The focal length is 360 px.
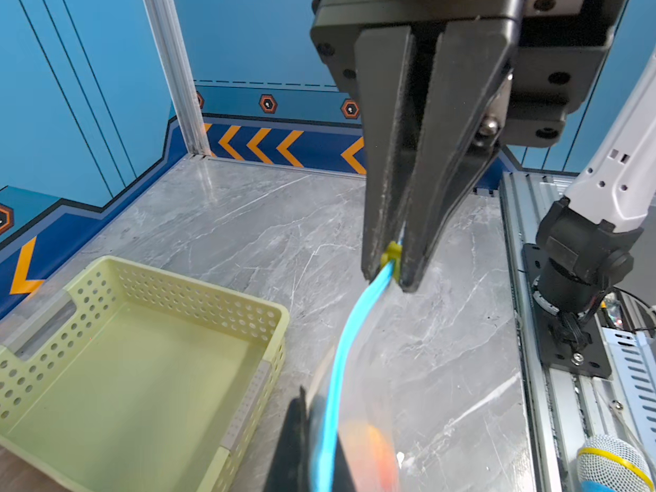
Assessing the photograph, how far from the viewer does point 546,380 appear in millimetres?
441

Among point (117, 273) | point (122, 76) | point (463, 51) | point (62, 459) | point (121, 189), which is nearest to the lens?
point (463, 51)

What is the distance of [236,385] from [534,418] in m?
0.34

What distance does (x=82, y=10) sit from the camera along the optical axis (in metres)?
0.57

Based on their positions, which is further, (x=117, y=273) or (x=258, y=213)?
(x=258, y=213)

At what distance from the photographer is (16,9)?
1.577 feet

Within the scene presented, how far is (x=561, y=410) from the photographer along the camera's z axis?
41.5 cm

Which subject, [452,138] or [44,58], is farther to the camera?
[44,58]

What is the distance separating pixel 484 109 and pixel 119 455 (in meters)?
0.46

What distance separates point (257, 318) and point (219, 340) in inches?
3.14

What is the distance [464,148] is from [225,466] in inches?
12.37

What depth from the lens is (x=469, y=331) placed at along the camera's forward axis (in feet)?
1.60

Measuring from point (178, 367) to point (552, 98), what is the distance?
18.43 inches

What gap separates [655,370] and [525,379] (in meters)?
0.15

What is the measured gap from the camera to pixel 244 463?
0.39 metres

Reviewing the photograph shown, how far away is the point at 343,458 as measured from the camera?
77mm

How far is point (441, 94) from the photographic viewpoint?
113 mm

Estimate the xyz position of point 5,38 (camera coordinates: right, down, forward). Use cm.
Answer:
(-47.3, -28.4, 47.6)

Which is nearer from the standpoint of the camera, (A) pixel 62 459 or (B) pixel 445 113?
(B) pixel 445 113

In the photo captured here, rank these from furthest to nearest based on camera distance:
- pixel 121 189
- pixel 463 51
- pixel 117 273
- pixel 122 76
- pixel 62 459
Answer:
pixel 121 189, pixel 122 76, pixel 117 273, pixel 62 459, pixel 463 51

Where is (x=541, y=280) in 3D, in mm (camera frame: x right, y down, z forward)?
(282, 41, 493)

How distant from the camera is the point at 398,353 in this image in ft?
1.53

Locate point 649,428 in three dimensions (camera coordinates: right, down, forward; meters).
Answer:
(0.330, 0.173, 0.401)
